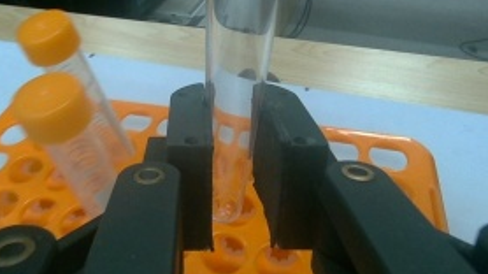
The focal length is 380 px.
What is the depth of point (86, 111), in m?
0.112
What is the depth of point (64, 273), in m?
0.063
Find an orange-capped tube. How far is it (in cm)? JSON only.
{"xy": [51, 108], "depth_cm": 10.4}
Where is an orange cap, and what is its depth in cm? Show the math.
Pixel: (50, 39)
Opposite edges: (25, 51), (73, 23)
Apparent span = sqrt((73 - 25)^2 + (51 - 23)^2) = 56 px
True span ≈ 1.9 cm
Depth = focal length * true span / apparent span = 380 * 1.9 / 56 = 12.9 cm
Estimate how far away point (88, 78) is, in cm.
15.8
